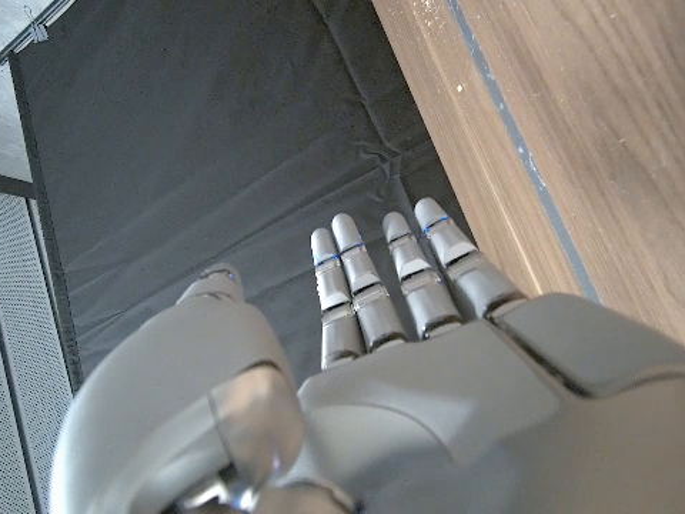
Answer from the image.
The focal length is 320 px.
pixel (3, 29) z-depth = 88.0 cm
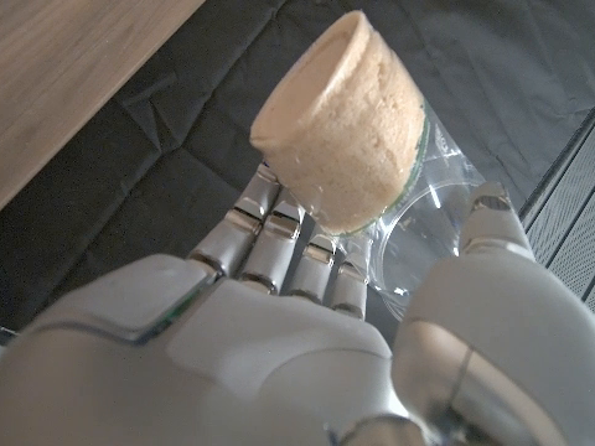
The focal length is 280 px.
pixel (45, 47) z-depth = 31.1 cm
